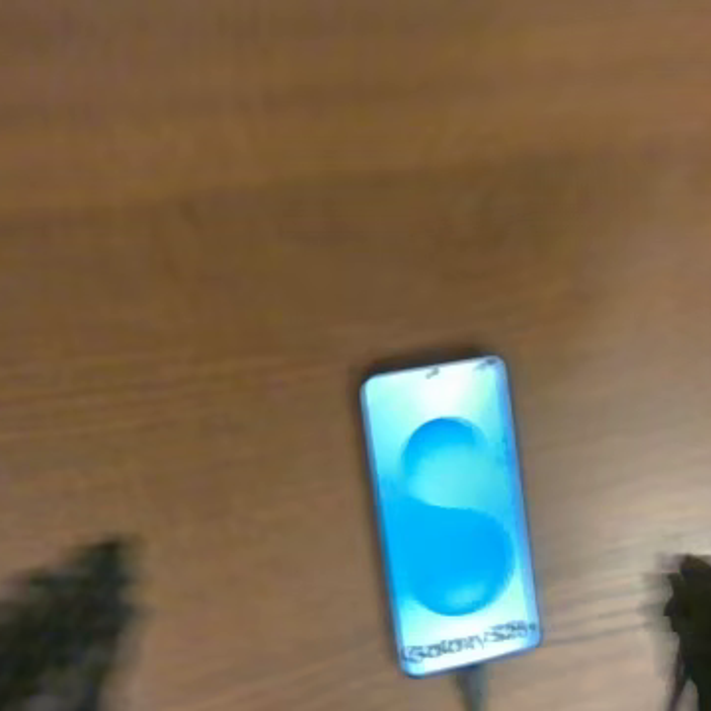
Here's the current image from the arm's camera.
**Tell me the sideways distance I'd have to cover to line up with the phone at x=437, y=411. In inches, please.**
Right: 0.5 inches

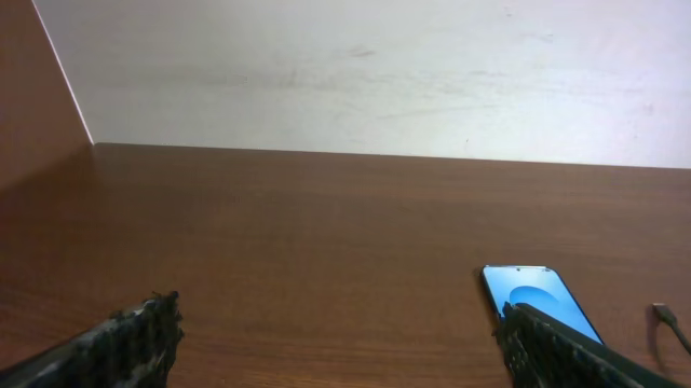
**Tell me the sideways distance I'd have to cover to line up with the phone at x=516, y=283. In inches, please.**
Right: 6.5 inches

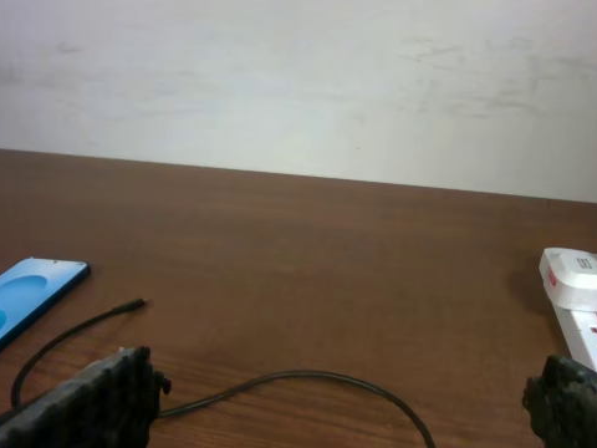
**Tell me the sideways distance I'd have to cover to line up with the phone at x=0, y=310. In inches, please.**
Left: 11.9 inches

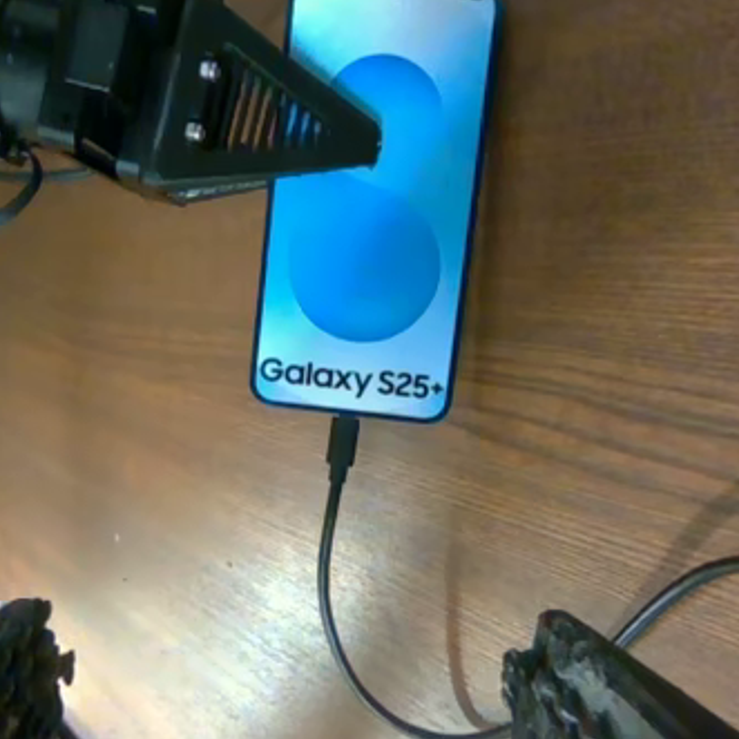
**Tell me the sideways distance I'd have to cover to line up with the phone at x=394, y=39. In inches, please.**
Right: 1.3 inches

